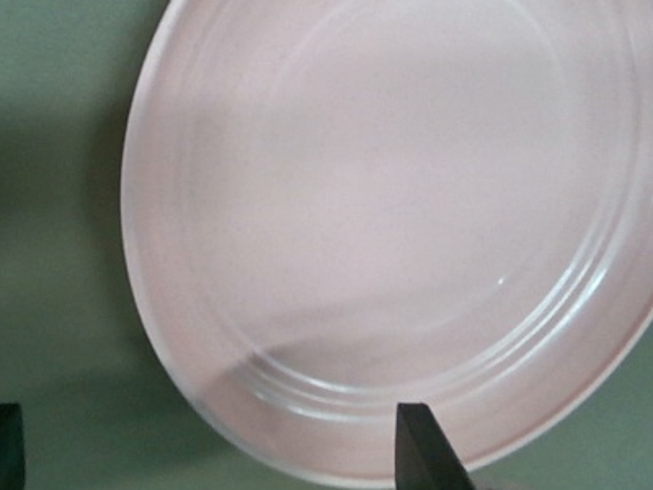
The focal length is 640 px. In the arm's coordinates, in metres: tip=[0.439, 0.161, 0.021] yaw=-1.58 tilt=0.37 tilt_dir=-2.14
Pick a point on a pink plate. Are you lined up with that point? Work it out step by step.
Pink plate: at (425, 138)
Going straight down, the gripper lands at: (207, 411)
Offset right in the image ≈ 0.079 m
Offset up in the image ≈ 0.062 m
Image right, in the arm's axes = (cos(yaw), sin(yaw)) = (cos(-1.58), sin(-1.58)) = (-0.009, -1.000)
Image up, in the arm's axes = (-sin(yaw), cos(yaw)) = (1.000, -0.009)
Move = offset right × image right + offset up × image up = 0.079 × (-0.009, -1.000) + 0.062 × (1.000, -0.009) = (0.061, -0.080) m
New position = tip + move = (0.439, 0.161) + (0.061, -0.080) = (0.500, 0.081) m
Length of the move = √(0.061² + (-0.080)²) = 0.101 m
Lined up (within 0.02 m)? 0.101 ≥ 0.02, so no
